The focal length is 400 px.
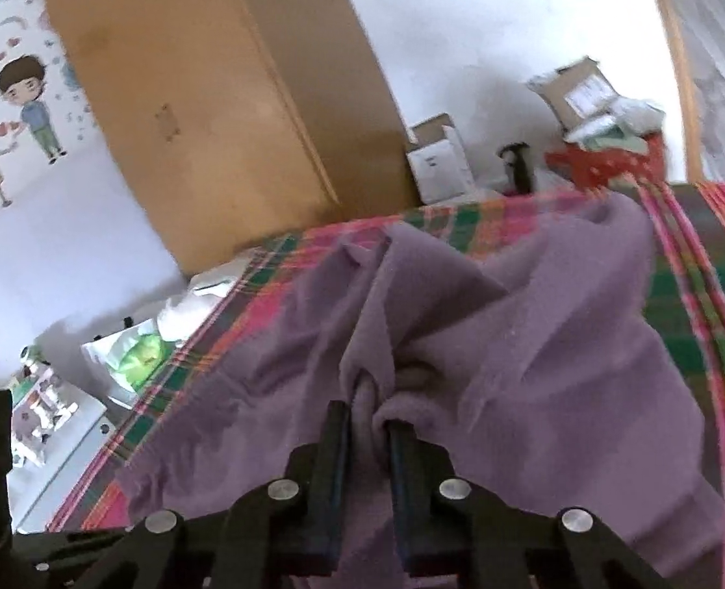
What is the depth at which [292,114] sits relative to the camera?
861mm

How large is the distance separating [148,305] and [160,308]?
130 millimetres

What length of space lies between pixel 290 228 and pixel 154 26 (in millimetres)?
725

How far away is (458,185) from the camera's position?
4.107ft

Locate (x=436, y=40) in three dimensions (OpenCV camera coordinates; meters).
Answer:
(0.237, -0.828, 1.094)

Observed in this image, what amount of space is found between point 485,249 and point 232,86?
79.4 cm

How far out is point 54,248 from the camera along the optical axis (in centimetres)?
105.2

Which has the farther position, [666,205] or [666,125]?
[666,125]

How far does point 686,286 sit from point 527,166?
1.074 m

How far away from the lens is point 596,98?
0.852 m

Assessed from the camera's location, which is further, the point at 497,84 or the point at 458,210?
the point at 497,84

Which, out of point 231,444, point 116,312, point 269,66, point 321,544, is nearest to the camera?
point 321,544

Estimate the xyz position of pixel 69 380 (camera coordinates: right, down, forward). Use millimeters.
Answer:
(-995, 280, 1063)

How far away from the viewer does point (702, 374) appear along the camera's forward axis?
6.85 inches

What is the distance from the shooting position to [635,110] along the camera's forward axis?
78.9cm

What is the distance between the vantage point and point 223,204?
1.122 metres

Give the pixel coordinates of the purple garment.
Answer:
(535,370)

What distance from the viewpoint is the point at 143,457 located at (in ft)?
0.941
